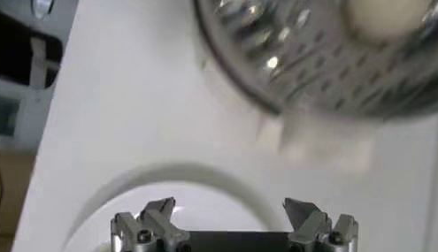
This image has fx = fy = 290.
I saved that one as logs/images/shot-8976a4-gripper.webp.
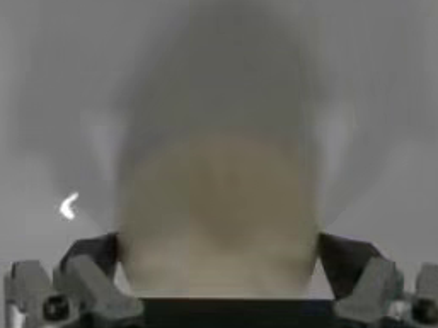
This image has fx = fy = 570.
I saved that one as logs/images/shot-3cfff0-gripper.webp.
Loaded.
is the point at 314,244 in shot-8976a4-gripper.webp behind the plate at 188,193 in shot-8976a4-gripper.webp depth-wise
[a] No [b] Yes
[a]

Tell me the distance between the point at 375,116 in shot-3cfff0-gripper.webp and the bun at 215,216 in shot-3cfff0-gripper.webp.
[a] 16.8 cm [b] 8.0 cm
[b]

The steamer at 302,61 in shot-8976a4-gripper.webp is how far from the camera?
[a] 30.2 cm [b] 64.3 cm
[a]

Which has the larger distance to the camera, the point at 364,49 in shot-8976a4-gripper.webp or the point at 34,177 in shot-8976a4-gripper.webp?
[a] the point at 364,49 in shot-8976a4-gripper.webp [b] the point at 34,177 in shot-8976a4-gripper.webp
[b]

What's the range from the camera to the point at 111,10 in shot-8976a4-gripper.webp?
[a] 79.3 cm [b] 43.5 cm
[b]

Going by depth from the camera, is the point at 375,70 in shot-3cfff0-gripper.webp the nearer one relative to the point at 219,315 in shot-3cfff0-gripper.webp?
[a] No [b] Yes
[a]

